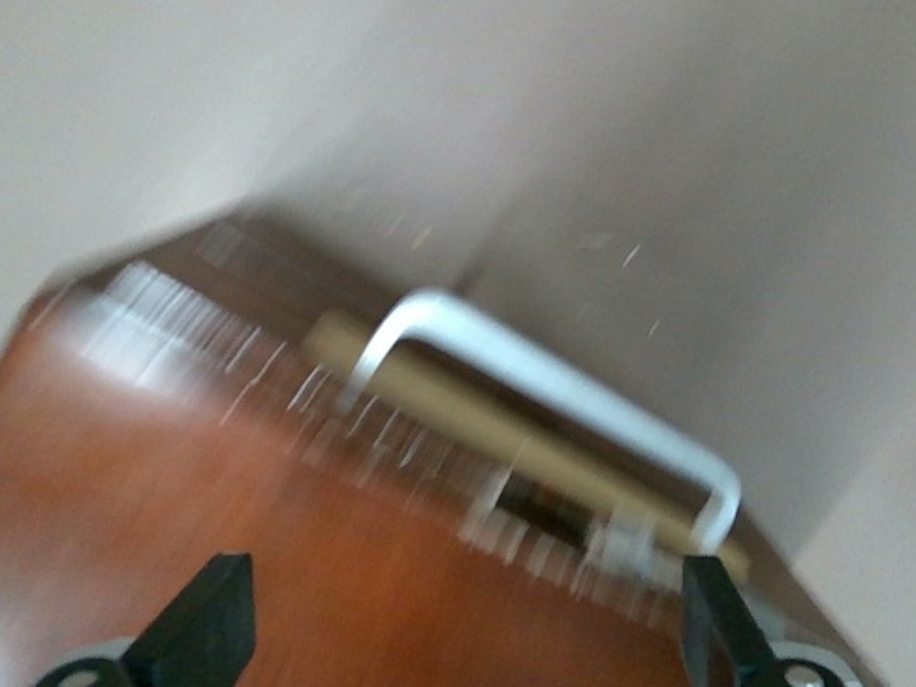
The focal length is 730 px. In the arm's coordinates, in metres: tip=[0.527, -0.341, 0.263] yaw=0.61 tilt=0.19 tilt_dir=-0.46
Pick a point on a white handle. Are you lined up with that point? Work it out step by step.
White handle: pixel (437, 319)
Spot straight below the gripper: (459, 384)
Offset right in the picture ~ -0.007 m
Offset up in the picture ~ 0.028 m
Picture right, in the arm's axes = (cos(yaw), sin(yaw)) = (cos(0.61), sin(0.61)) = (0.820, 0.573)
Picture up, in the arm's axes = (-sin(yaw), cos(yaw)) = (-0.573, 0.820)
Move = offset right * picture right + offset up * picture up = -0.007 * (0.820, 0.573) + 0.028 * (-0.573, 0.820) = (-0.022, 0.019) m
Goal = tip + move = (0.527, -0.341) + (-0.022, 0.019) = (0.505, -0.322) m
Length of the move = sqrt((-0.022)**2 + 0.019**2) = 0.029 m
Lined up (within 0.02 m)? 0.029 >= 0.02, so no
